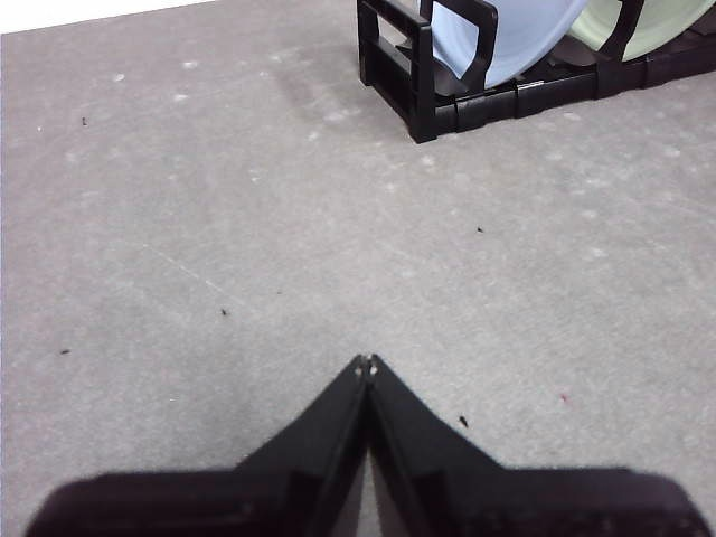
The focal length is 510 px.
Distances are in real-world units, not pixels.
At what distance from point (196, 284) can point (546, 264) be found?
0.18m

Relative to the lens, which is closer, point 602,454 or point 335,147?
point 602,454

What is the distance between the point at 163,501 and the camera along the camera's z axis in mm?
53

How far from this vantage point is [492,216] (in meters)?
0.30

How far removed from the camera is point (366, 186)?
32.4 cm

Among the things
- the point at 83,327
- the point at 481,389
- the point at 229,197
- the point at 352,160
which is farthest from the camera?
the point at 352,160

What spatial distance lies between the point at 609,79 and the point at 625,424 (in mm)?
295

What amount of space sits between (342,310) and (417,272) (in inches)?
1.81

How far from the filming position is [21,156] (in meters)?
0.37

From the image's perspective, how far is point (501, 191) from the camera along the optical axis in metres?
0.31

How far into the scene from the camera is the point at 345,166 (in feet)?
1.13

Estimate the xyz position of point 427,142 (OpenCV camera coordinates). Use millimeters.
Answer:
(43, -90, 361)

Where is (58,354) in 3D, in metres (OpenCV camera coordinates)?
(-0.142, 0.039, 0.236)

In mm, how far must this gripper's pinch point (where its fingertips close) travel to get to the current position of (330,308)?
118

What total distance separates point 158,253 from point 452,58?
0.864 feet

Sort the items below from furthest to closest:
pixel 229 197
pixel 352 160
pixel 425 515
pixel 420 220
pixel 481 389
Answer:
pixel 352 160 > pixel 229 197 > pixel 420 220 > pixel 481 389 > pixel 425 515

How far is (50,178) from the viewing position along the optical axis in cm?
34.5

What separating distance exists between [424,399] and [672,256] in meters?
0.16

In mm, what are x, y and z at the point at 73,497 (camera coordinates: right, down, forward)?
(-31, 24, 54)

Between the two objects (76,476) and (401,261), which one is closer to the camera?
(76,476)

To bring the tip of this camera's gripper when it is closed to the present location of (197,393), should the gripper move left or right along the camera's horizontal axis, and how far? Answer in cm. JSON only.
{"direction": "left", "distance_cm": 7.2}

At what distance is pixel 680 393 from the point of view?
208 millimetres

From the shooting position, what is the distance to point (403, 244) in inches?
11.12

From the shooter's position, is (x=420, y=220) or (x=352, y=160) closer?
(x=420, y=220)

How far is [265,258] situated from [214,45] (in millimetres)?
338

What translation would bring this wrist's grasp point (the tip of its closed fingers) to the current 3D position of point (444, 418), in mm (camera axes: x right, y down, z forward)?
(31, 33, 71)

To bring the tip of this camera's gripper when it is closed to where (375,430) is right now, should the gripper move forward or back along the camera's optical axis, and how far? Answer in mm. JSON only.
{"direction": "back", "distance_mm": 28}
